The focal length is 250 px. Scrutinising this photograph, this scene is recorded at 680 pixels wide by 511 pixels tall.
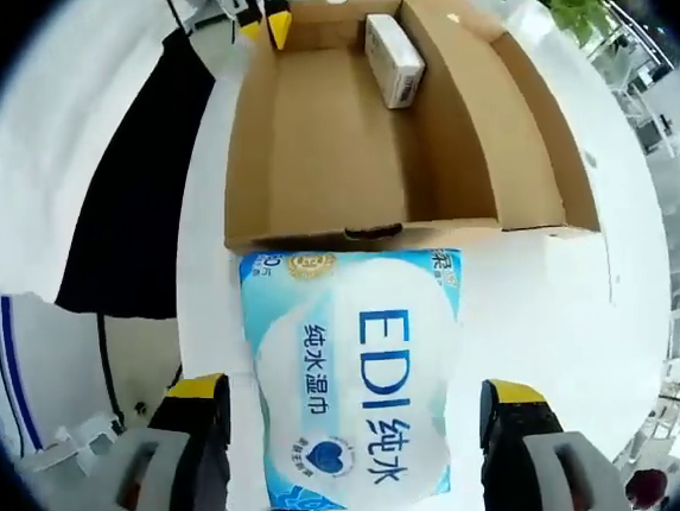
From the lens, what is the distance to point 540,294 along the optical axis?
20.6cm

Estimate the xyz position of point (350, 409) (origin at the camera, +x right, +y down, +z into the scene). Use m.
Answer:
(0.003, 0.052, 0.074)

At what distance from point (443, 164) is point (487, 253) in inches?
3.77

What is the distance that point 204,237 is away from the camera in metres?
0.214

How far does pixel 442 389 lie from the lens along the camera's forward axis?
7.6cm

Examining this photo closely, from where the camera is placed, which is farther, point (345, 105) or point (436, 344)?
point (345, 105)

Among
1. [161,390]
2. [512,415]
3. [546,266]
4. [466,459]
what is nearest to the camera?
[512,415]

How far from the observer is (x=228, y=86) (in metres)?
0.248

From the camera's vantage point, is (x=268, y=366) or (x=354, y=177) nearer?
(x=268, y=366)

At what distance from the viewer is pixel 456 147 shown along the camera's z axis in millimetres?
160

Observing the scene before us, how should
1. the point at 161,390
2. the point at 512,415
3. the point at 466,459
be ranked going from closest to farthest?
1. the point at 512,415
2. the point at 466,459
3. the point at 161,390

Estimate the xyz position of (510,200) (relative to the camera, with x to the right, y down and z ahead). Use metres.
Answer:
(0.111, -0.038, 0.134)

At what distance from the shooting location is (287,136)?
224 millimetres

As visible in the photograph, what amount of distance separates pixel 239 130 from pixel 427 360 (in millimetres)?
161

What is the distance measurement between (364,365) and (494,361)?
0.195 meters

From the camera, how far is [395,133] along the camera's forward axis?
22.6 cm

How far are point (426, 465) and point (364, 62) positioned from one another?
14.66 inches

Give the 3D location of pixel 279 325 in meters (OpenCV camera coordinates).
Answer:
(-0.021, 0.024, 0.084)

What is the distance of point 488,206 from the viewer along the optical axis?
131 millimetres

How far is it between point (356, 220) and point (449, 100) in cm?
12.8

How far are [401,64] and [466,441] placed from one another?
367 millimetres

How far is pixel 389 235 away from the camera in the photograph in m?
0.128

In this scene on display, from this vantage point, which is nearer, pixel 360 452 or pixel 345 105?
pixel 360 452
